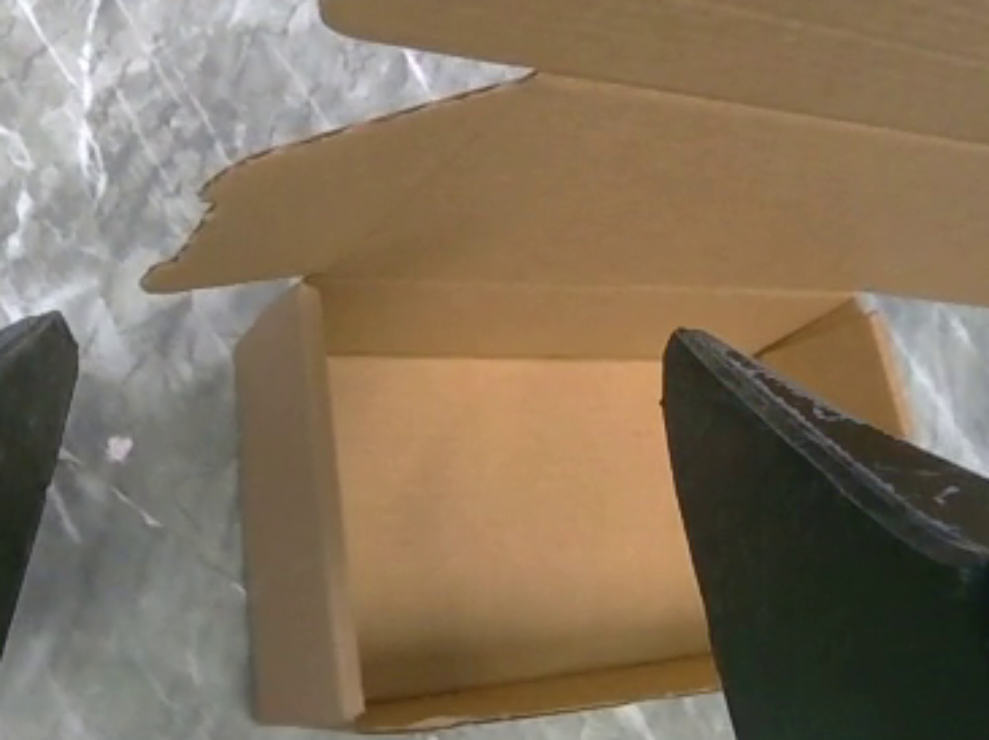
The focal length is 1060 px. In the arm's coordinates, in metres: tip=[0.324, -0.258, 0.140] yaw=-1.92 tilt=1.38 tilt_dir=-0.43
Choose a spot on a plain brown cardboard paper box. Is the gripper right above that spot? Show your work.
Plain brown cardboard paper box: at (782, 109)
Going straight down, the gripper lands at: (162, 519)
Error right in the picture ≈ 0.065 m
Error up in the picture ≈ 0.046 m
Picture right, in the arm's axes = (cos(yaw), sin(yaw)) = (cos(-1.92), sin(-1.92)) = (-0.342, -0.940)
Picture up, in the arm's axes = (-sin(yaw), cos(yaw)) = (0.940, -0.342)
Move = error right · picture right + error up · picture up = 0.065 · (-0.342, -0.940) + 0.046 · (0.940, -0.342) = (0.021, -0.077) m
Target = tip + move = (0.324, -0.258) + (0.021, -0.077) = (0.345, -0.335) m
Length of the move = √(0.021² + (-0.077)²) = 0.080 m
Lined up (within 0.02 m)? 0.080 ≥ 0.02, so no
